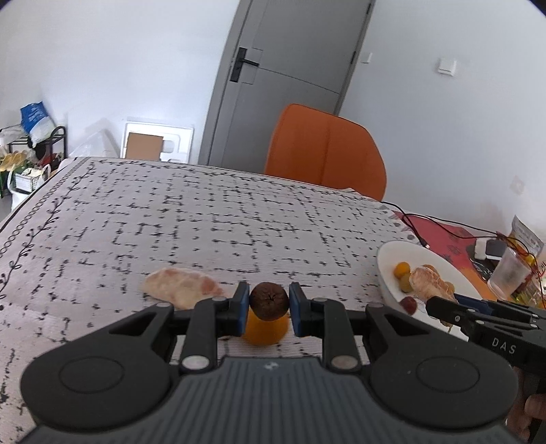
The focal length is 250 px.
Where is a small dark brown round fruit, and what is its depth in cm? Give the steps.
Location: (270, 304)
Edges: (253, 310), (285, 291)
Size in pixels = √((285 − 253)² + (310 − 291)²) = 37 px
Actual size ≈ 2.0 cm
Depth = focal length × actual size ÷ size in pixels = 250 × 2.0 ÷ 37 = 13.5 cm
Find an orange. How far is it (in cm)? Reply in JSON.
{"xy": [260, 332], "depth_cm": 17.8}
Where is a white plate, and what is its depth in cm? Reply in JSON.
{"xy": [395, 252], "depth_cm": 32.5}
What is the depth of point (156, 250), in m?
0.239
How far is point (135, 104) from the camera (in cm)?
130.2
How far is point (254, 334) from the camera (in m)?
0.180
